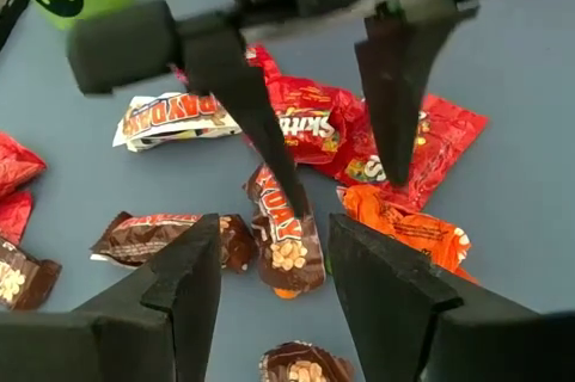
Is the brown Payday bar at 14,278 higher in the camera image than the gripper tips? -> No.
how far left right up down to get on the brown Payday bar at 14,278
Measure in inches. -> Relative to where the gripper currently aims, the brown Payday bar at 14,278 lies 5.9 inches to the left and 3.5 inches down.
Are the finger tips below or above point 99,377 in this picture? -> The finger tips appear above point 99,377 in the picture.
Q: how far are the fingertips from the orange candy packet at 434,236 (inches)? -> Distance from the claw tips to the orange candy packet at 434,236 is estimated at 4.4 inches.
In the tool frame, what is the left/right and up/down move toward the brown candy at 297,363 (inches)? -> To face the brown candy at 297,363 head-on, the hand should translate 0.6 inches to the right and 3.2 inches down.
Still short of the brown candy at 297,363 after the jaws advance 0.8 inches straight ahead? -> yes
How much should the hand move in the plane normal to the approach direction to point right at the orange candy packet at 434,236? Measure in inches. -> The in-plane displacement from the gripper axis to the orange candy packet at 434,236 amounts to 3.2 inches to the right and 1.4 inches down.
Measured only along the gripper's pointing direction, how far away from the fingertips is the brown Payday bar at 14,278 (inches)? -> Projected onto the approach axis, the distance from the fingertips to the brown Payday bar at 14,278 comes to 4.1 inches.
